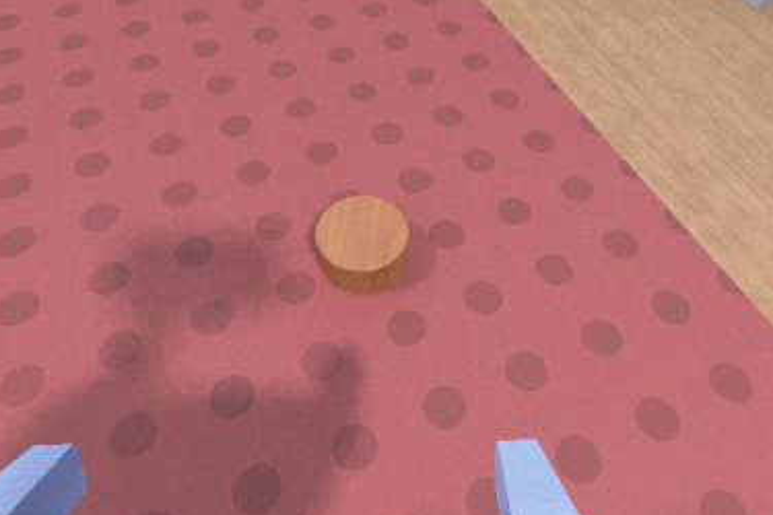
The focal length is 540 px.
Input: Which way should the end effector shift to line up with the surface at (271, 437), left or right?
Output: left
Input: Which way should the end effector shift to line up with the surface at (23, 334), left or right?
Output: left
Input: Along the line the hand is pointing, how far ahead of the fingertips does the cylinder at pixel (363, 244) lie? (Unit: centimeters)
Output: 14.5
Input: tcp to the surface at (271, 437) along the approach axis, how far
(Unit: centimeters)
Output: 9.4
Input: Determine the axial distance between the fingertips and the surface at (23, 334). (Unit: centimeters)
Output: 12.5
